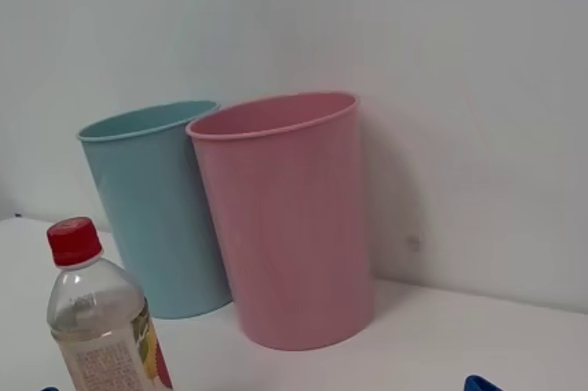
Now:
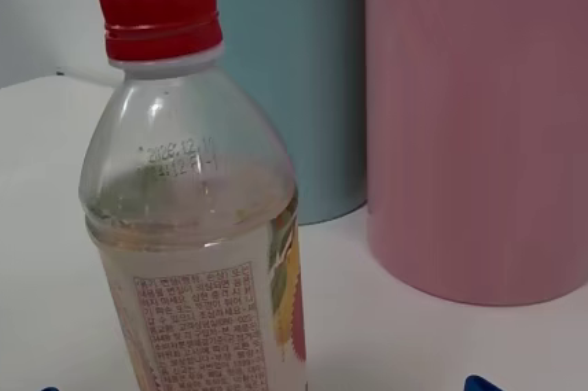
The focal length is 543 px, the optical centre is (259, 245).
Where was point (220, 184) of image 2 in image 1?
[106, 309]
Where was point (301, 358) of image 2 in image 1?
[168, 386]
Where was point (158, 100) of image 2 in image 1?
[77, 277]
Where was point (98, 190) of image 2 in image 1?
[55, 318]
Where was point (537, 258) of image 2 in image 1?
[325, 317]
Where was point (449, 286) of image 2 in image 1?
[281, 341]
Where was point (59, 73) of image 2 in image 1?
[17, 215]
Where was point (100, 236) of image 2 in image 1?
[58, 338]
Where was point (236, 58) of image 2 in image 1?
[137, 217]
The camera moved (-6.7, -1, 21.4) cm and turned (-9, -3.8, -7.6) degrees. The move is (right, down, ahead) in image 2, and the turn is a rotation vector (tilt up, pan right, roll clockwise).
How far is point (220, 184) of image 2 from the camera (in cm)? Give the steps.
Match in image 1: (106, 309)
Lens distortion: small
Without the rotation = (106, 309) rotated by (9, 3.8, 7.6) degrees = (143, 205)
Parallax in x = 143 - 220 = -77 px
Pixels from centre = 143 - 259 = -116 px
Depth = (focal length * move right - pixels from centre * move ahead) / parallax = (543 * (-6.7) - (-116) * 21.4) / (-77) = (-3638.1 - (-2482.4)) / (-77) = -1155.7 / (-77) = 15.0 cm
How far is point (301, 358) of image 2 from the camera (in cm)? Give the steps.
Match in image 1: (168, 386)
Lens distortion: small
Without the rotation = (168, 386) rotated by (9, 3.8, 7.6) degrees = (195, 287)
Parallax in x = 195 - 301 = -106 px
Pixels from centre = 195 - 259 = -64 px
Depth = (focal length * move right - pixels from centre * move ahead) / parallax = (543 * (-6.7) - (-64) * 21.4) / (-106) = (-3638.1 - (-1369.6)) / (-106) = -2268.5 / (-106) = 21.4 cm
